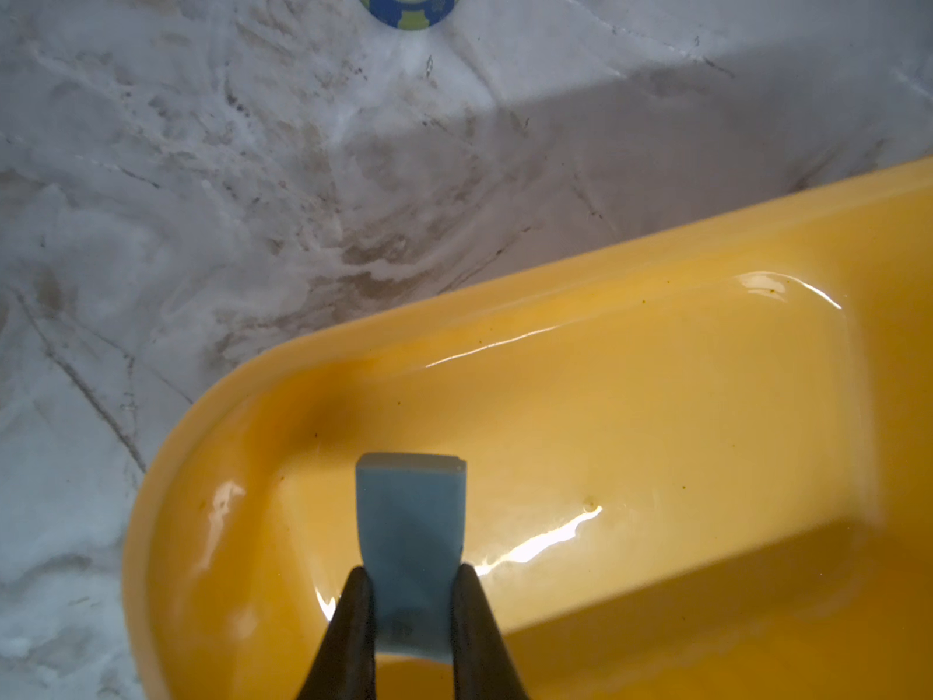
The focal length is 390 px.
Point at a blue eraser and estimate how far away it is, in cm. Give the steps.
Location: (410, 489)
Opposite edges: (407, 654), (411, 453)
Apparent span = √((411 − 407)² + (654 − 453)²) = 201 px
Physical span ≈ 4.2 cm
Distance = focal length × physical span ÷ apparent span = 390 × 4.2 ÷ 201 = 8.1 cm
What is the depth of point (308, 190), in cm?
13.1
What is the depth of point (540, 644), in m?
0.148
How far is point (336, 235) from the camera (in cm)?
13.2
